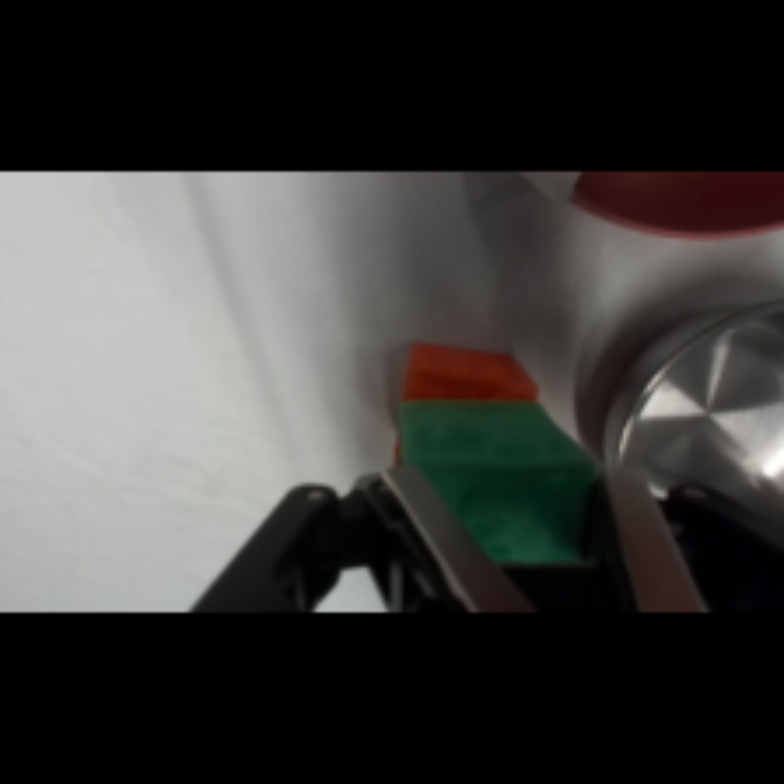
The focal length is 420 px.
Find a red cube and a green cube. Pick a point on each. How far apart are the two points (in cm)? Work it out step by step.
Red cube: at (463, 372), depth: about 19.2 cm
Green cube: at (495, 477), depth: about 11.9 cm
Offset across the image: about 3.4 cm
Depth offset = 19.2 - 11.9 = 7.3 cm
Total distance = sqrt(offset across the image^2 + depth offset^2) = sqrt(3.4^2 + 7.3^2) = 8.1 cm
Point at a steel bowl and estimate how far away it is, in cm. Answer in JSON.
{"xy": [708, 411], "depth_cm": 22.0}
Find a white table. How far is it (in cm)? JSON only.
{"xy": [176, 351], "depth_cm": 23.2}
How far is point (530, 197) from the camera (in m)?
0.198
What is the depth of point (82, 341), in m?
0.234
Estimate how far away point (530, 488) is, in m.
0.118
